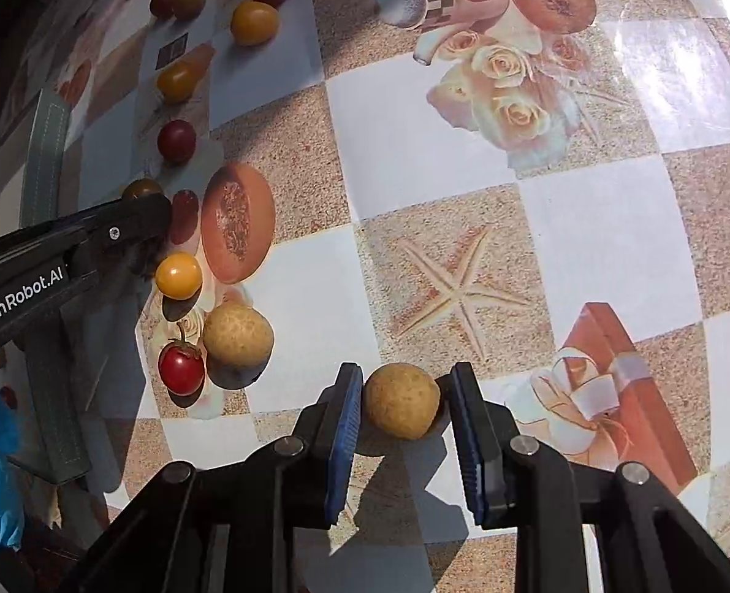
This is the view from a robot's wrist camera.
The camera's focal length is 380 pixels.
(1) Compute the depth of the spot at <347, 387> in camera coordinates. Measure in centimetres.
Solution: 10.6 cm
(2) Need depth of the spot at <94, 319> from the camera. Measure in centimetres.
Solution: 19.0 cm
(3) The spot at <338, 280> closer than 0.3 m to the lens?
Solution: yes
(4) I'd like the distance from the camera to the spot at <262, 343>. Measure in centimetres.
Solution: 13.6 cm
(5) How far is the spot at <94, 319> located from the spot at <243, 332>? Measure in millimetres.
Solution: 136 mm
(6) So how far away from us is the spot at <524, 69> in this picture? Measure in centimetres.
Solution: 11.9 cm
